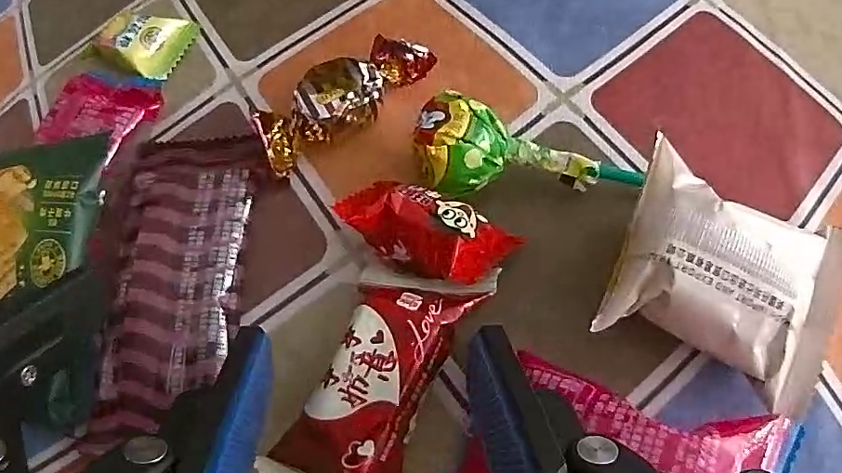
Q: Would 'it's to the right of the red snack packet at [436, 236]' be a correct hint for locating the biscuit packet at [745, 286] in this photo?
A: yes
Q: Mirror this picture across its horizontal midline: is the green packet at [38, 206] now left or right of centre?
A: left
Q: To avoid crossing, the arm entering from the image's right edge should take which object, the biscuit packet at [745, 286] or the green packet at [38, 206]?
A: the biscuit packet
